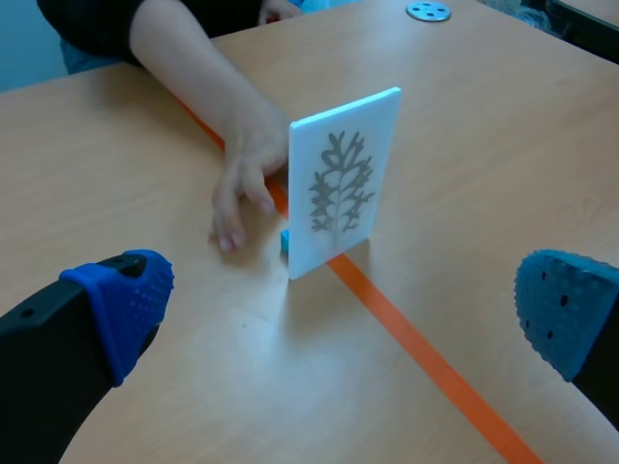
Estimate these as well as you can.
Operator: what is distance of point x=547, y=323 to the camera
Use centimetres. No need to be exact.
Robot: In camera coordinates, point x=547, y=323 has a depth of 10 centimeters.
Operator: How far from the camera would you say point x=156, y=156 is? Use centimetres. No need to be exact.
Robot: The depth of point x=156, y=156 is 47 centimeters.
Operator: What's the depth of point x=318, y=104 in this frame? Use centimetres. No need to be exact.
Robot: Point x=318, y=104 has a depth from the camera of 55 centimeters.
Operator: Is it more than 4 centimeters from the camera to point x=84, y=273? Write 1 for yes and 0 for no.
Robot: 1
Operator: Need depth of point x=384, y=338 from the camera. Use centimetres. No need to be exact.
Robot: The z-distance from the camera to point x=384, y=338 is 33 centimeters.
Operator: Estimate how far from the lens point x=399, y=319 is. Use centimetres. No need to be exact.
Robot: Measured from the camera, point x=399, y=319 is 35 centimeters away.
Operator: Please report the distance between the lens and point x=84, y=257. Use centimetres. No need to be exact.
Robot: Along the camera's viewing axis, point x=84, y=257 is 37 centimeters out.
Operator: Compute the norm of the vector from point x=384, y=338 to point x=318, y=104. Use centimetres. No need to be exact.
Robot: The segment joining point x=384, y=338 and point x=318, y=104 has a length of 33 centimeters.
